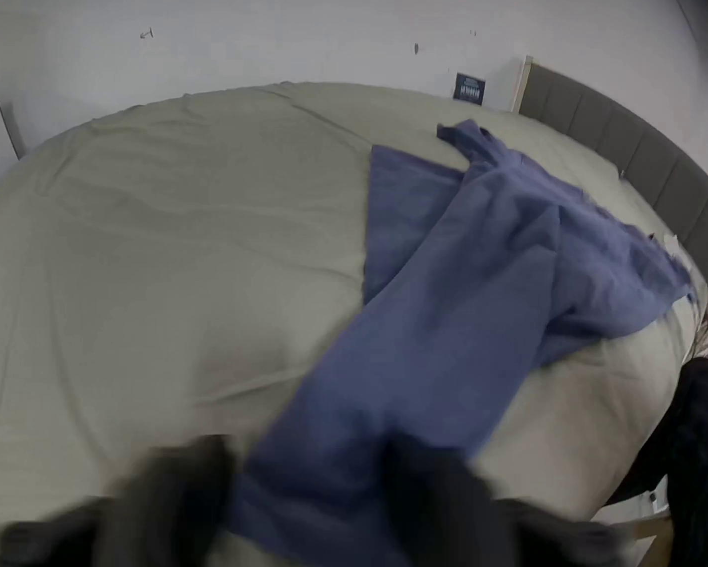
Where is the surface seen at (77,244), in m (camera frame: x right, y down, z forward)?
(-0.227, -0.042, 0.159)

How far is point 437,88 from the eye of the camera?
1.050 metres

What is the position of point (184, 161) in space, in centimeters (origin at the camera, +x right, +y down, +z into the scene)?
(-18.4, -14.5, 26.5)

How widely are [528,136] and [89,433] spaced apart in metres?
1.033

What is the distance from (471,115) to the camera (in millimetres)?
696

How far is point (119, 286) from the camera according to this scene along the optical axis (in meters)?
0.139

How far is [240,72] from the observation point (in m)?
0.769

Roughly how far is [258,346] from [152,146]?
1.202 feet

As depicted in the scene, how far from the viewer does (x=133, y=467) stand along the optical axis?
0.256 ft

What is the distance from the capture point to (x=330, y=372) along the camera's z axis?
0.131 metres

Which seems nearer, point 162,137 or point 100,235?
point 100,235

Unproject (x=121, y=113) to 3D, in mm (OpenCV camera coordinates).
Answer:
(-672, -559, 568)

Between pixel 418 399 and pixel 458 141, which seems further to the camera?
pixel 458 141

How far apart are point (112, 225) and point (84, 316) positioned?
0.100 meters

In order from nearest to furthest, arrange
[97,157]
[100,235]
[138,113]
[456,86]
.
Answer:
[100,235], [97,157], [138,113], [456,86]

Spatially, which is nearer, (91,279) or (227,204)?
(91,279)

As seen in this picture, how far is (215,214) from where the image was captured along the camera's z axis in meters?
0.198

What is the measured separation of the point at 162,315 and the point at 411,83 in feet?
4.184

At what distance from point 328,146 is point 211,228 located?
19.0 centimetres

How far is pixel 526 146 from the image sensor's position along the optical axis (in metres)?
0.570

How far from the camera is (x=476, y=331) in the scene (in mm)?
167

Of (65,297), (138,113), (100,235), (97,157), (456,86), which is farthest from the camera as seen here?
(456,86)

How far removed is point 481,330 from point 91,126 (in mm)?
992
